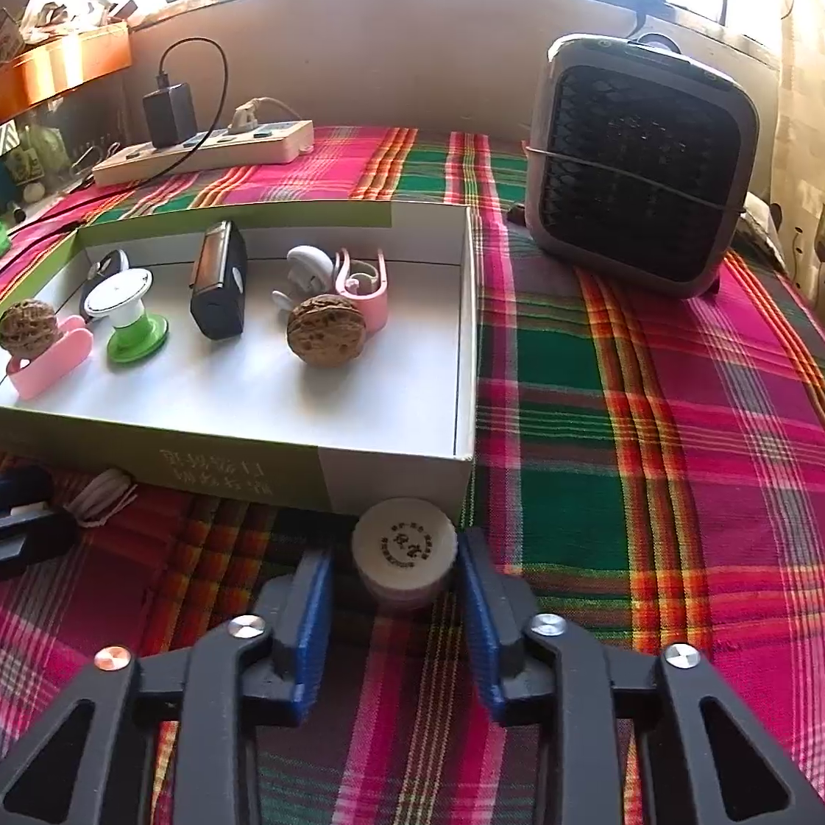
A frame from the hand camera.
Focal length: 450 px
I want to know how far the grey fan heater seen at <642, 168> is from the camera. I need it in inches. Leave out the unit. 6.5
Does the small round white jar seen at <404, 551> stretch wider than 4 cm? No
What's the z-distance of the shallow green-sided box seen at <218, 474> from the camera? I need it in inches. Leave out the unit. 4.9
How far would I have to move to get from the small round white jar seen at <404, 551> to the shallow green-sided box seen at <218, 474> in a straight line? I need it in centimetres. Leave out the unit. 5.8
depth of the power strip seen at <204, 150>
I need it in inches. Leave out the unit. 13.7
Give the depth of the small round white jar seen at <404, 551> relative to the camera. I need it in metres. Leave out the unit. 0.110
